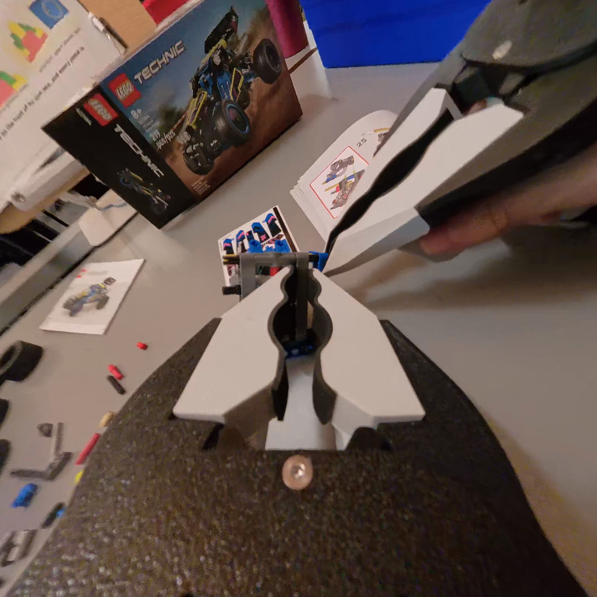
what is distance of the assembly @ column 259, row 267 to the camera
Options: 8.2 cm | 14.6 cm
14.6 cm
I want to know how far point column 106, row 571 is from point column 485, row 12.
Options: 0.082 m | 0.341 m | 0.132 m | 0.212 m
0.212 m
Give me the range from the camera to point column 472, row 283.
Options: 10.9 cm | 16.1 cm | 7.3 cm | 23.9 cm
16.1 cm
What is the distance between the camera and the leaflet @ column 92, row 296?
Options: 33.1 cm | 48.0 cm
33.1 cm
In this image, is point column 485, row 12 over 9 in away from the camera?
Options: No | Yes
No
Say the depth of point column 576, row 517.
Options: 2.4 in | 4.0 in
4.0 in
